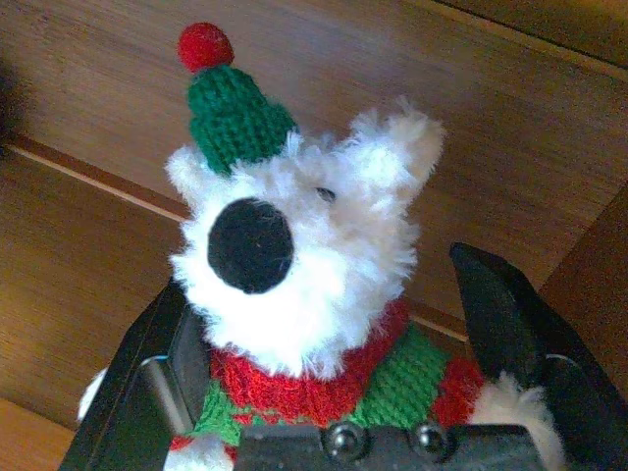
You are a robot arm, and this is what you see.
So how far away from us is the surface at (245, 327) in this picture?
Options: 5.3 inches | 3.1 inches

3.1 inches

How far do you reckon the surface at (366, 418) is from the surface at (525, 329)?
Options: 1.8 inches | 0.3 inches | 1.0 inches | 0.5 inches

1.8 inches

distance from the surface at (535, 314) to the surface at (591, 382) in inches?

0.6 inches

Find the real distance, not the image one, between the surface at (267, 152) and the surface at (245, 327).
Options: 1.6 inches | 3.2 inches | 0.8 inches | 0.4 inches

1.6 inches

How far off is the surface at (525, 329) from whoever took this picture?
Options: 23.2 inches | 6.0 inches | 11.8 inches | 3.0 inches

3.0 inches

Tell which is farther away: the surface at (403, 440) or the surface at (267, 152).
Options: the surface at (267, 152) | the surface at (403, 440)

the surface at (267, 152)

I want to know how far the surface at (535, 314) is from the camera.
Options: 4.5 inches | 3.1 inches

3.1 inches

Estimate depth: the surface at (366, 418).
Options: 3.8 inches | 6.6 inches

3.8 inches

